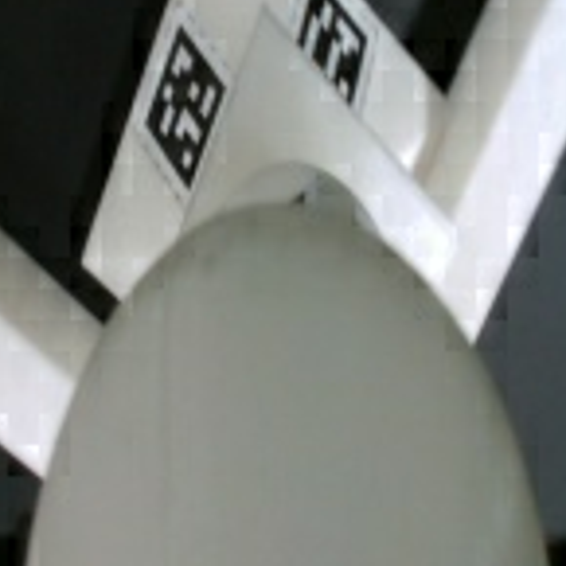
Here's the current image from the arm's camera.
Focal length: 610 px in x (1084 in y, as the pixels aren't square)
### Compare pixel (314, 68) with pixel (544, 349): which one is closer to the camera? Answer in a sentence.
Comparing how far pixel (314, 68) and pixel (544, 349) are from the camera, the nearer is pixel (314, 68).

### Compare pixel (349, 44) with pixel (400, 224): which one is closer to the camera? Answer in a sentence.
Comparing how far pixel (349, 44) and pixel (400, 224) are from the camera, the nearer is pixel (400, 224).

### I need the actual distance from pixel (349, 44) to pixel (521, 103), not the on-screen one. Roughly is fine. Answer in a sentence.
The actual distance between pixel (349, 44) and pixel (521, 103) is close to 2 inches.

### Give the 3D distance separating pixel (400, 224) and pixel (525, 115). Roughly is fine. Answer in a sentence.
Measured point to point, pixel (400, 224) and pixel (525, 115) are 2 inches apart.

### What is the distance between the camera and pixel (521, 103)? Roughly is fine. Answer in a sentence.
The camera sees pixel (521, 103) at a depth of 7 inches.

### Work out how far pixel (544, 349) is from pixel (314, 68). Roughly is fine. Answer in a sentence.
Going straight from pixel (544, 349) to pixel (314, 68) covers 5 inches.

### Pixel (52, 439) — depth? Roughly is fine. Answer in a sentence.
The image puts pixel (52, 439) at a depth of 7 inches.

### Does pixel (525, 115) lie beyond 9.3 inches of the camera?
nope

